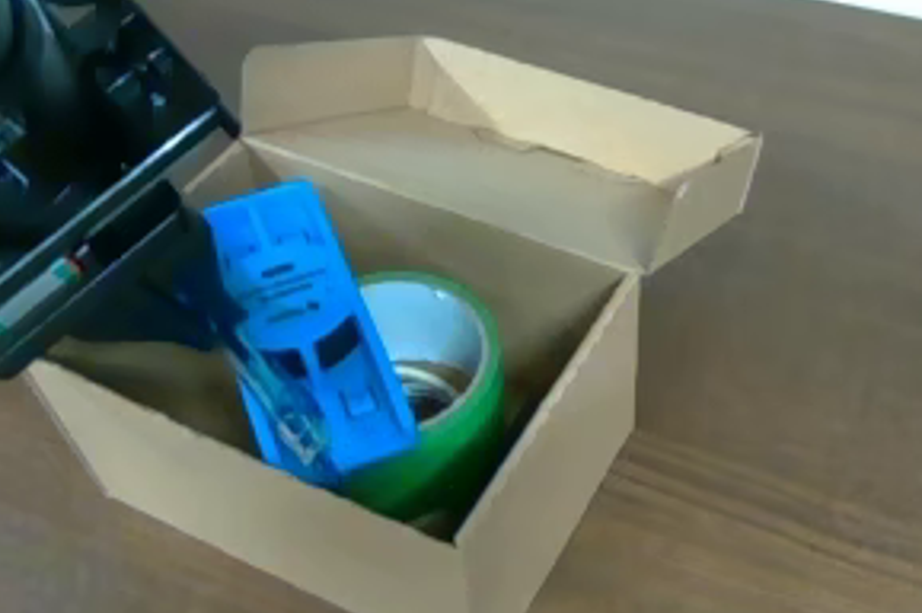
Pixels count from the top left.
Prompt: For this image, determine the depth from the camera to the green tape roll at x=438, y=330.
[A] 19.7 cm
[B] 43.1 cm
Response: B

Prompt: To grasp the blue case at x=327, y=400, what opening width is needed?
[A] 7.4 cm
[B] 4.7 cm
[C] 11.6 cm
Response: B

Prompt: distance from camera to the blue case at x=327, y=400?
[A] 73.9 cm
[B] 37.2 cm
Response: B

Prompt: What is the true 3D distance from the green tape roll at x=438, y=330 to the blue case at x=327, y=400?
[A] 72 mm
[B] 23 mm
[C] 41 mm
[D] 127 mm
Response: A

